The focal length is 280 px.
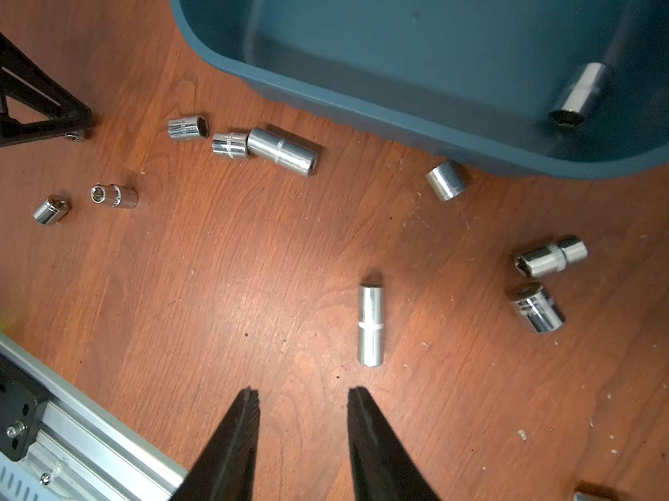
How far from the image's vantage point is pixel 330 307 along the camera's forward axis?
0.198 meters

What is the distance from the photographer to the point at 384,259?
19.2 cm

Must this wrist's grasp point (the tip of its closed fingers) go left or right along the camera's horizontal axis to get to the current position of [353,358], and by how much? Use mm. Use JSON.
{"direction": "right", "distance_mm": 21}

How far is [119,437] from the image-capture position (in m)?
0.229

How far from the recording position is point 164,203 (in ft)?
0.695

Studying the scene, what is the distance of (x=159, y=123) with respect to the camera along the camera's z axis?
0.208 metres

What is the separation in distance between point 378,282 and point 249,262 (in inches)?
3.70

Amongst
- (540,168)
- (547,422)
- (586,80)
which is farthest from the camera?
(547,422)

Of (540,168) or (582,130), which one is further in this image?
(582,130)

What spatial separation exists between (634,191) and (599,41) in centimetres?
7.9

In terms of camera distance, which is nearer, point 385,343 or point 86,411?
point 385,343

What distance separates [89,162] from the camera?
0.719 ft

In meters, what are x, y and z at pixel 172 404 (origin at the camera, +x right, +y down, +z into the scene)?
(-0.134, 0.118, 0.220)

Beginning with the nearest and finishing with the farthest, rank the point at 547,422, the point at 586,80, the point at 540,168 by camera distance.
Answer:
the point at 540,168
the point at 586,80
the point at 547,422

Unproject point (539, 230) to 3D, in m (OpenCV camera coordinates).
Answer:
(0.121, -0.011, 0.180)

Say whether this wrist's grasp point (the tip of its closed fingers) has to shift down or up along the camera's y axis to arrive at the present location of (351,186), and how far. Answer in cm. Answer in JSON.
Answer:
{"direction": "up", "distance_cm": 9.1}

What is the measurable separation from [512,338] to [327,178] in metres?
0.150

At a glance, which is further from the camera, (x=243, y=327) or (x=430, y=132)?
(x=243, y=327)

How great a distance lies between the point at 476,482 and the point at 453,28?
266 mm

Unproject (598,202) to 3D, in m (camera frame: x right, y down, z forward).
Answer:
(0.149, -0.026, 0.175)

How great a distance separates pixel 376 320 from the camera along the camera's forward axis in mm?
181

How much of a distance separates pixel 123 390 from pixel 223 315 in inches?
4.59

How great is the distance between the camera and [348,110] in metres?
0.128

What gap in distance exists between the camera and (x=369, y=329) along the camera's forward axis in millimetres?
181

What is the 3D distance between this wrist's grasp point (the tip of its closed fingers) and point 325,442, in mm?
134

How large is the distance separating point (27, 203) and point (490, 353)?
1.288ft

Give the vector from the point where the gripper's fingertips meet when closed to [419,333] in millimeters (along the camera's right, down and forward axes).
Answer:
(63, 1, 97)
